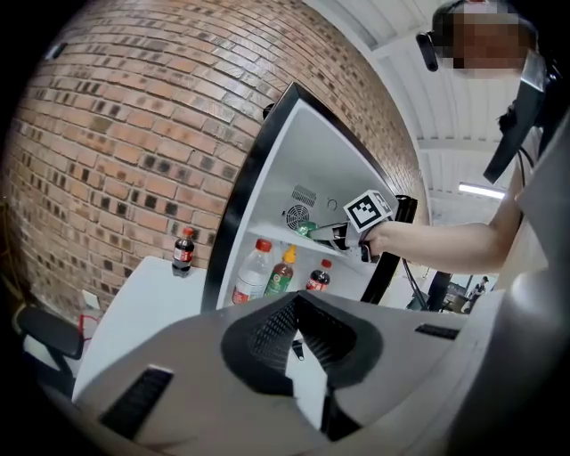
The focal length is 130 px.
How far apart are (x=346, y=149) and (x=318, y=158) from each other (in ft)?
0.268

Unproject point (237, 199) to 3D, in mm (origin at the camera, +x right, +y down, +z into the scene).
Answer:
(-64, -28, 144)

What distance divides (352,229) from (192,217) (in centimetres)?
47.9

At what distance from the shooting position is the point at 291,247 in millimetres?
341

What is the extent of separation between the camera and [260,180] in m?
0.151

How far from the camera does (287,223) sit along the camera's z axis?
0.407m

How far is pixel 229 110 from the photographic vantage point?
351 millimetres

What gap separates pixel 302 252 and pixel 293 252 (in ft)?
0.438

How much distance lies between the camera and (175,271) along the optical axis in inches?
12.47

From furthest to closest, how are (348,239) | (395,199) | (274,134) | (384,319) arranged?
(395,199)
(348,239)
(274,134)
(384,319)

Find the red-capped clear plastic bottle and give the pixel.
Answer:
(251, 276)

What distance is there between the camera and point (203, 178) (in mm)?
378

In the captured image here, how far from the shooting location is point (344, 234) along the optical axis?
0.301 metres

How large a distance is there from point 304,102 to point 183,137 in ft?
1.349

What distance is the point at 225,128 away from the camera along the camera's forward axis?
1.201ft

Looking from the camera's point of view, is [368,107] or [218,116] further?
[368,107]

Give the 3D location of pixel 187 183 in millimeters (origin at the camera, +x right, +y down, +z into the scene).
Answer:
(-342, -130, 355)

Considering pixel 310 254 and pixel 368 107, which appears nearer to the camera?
pixel 310 254
